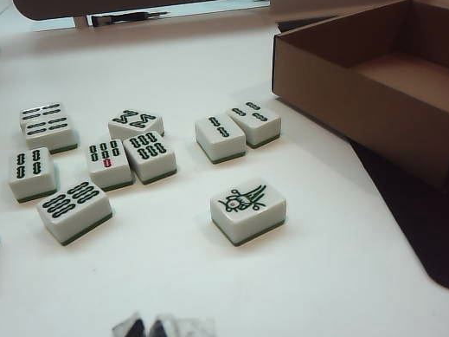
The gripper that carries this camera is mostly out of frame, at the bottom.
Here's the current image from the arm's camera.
The lateral shift required before the jaws line up with the box near column 392, row 95 is 15.5 cm to the right.
In the gripper's forward direction, the gap from the tips to the box near column 392, row 95 measures 21.2 cm.
